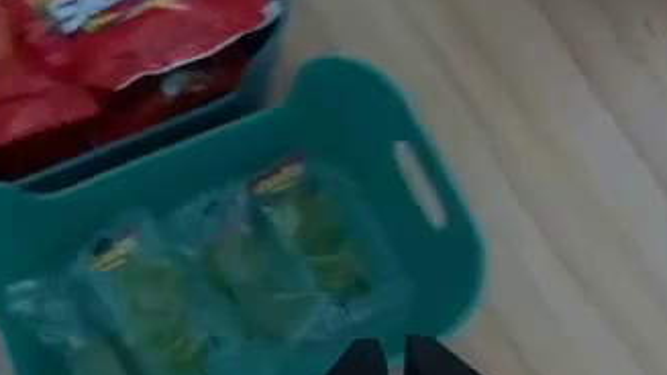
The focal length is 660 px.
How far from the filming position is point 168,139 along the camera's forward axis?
9.53 inches

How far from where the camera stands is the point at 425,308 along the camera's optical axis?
8.83 inches

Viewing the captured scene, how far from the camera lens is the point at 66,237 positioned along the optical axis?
23.3 cm

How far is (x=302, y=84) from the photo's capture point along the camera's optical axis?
23.5 cm

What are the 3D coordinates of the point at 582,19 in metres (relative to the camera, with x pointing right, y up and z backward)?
(0.112, 0.075, -0.311)

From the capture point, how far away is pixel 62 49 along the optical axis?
220 millimetres

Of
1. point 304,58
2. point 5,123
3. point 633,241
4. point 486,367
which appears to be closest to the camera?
point 5,123

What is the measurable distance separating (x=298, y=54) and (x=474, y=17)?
0.267ft

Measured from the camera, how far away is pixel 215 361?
0.767 ft

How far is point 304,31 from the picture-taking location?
303 millimetres

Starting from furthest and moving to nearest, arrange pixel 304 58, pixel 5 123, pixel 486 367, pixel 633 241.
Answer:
pixel 304 58
pixel 633 241
pixel 486 367
pixel 5 123

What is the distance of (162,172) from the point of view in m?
0.238

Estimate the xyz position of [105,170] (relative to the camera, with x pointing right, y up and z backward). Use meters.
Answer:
(-0.083, 0.006, -0.239)

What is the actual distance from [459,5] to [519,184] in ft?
0.295

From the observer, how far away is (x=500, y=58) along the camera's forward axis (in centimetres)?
30.1

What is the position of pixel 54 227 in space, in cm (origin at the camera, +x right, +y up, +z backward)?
(-9.7, -1.4, -22.8)

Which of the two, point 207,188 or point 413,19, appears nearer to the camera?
point 207,188

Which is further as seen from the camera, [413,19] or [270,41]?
[413,19]

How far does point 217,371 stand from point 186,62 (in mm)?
109

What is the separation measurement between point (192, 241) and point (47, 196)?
53 millimetres

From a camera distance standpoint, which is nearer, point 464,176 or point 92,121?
point 92,121

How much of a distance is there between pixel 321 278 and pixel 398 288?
0.029 meters

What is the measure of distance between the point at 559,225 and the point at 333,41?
0.125 m
